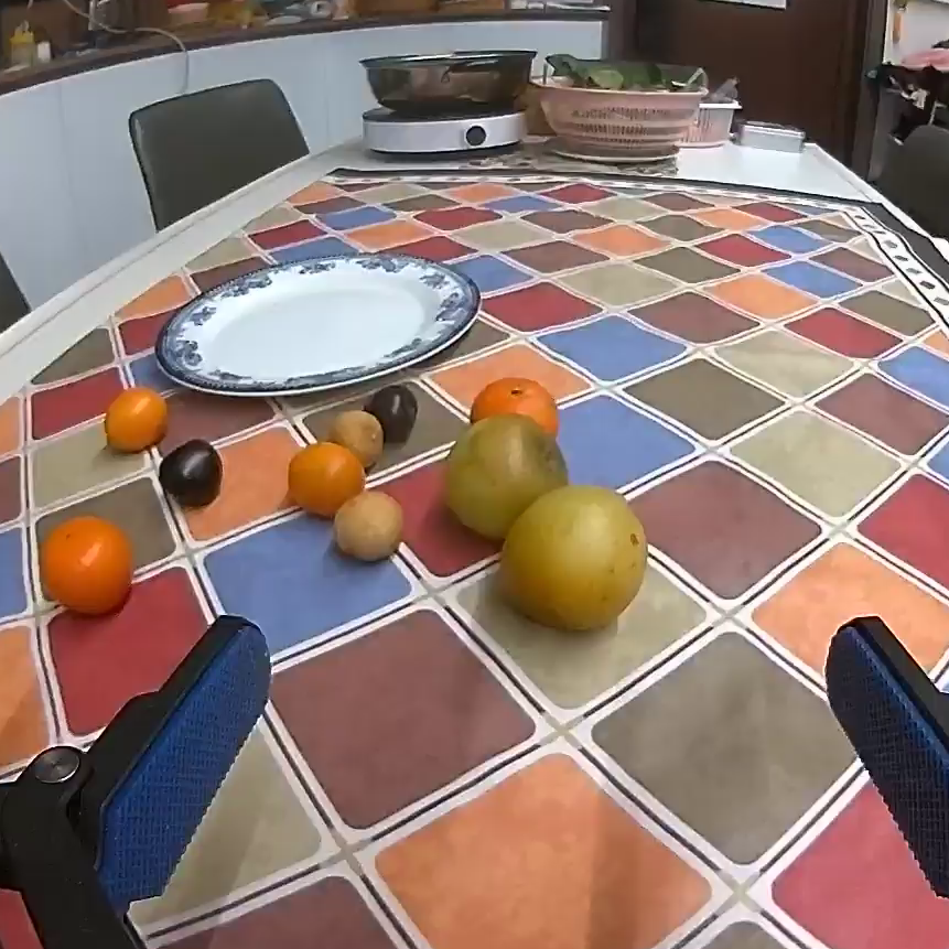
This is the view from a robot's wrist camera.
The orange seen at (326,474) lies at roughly 26.5 centimetres from the camera.
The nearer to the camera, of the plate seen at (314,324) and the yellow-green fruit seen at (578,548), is the yellow-green fruit.
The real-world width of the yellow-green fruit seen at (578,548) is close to 4.5 centimetres.
